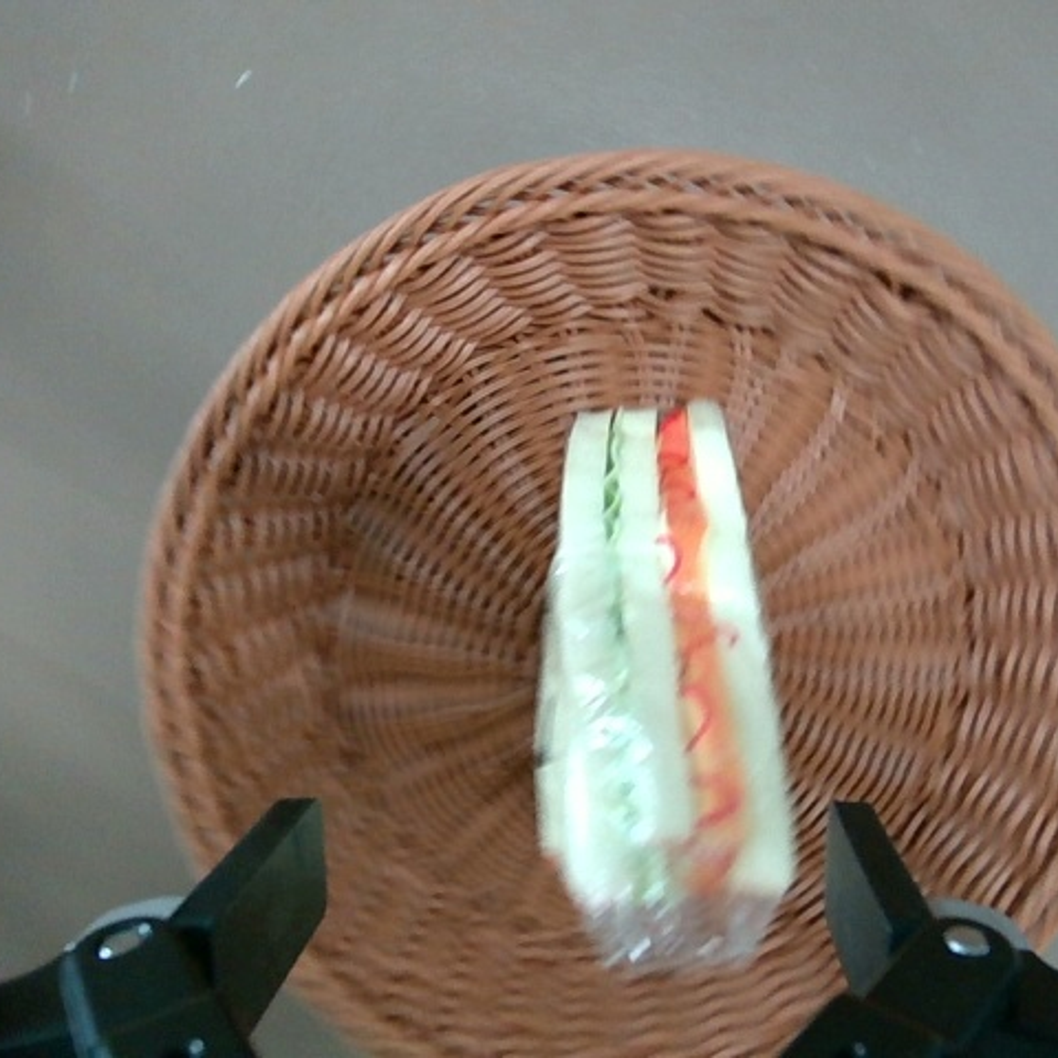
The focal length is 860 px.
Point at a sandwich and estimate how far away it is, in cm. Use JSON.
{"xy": [662, 682], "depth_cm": 19.6}
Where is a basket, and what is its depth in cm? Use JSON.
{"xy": [331, 510], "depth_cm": 27.7}
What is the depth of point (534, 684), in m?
0.291
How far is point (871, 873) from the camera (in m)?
0.121
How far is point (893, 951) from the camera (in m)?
0.112
